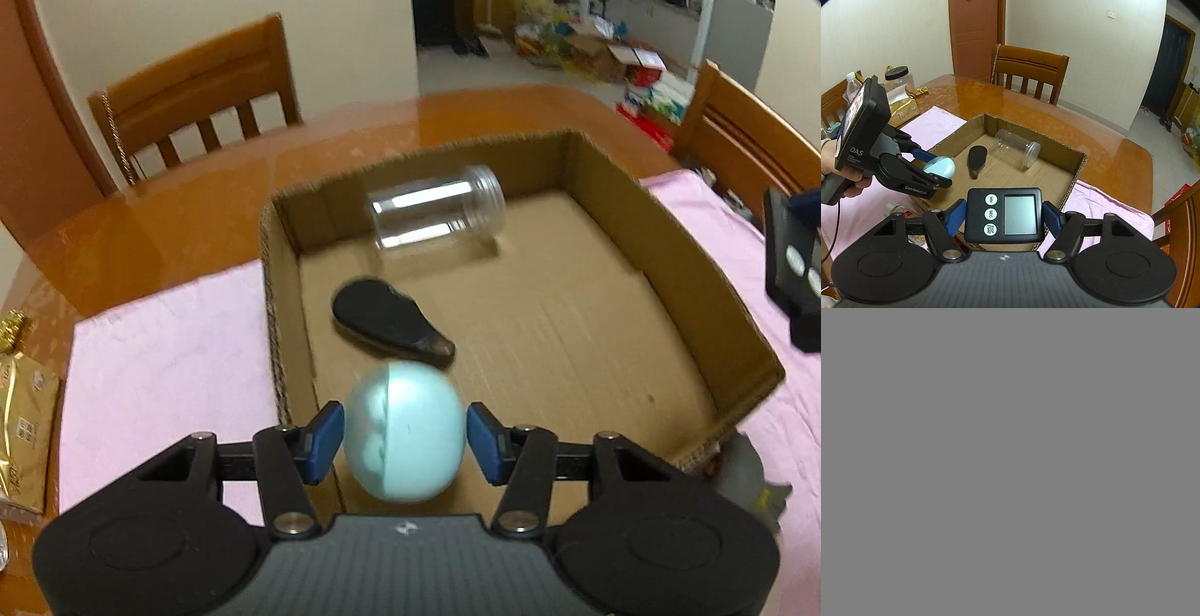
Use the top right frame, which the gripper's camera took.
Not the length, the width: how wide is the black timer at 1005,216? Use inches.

2.1 inches

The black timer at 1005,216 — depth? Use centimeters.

11.9 centimeters

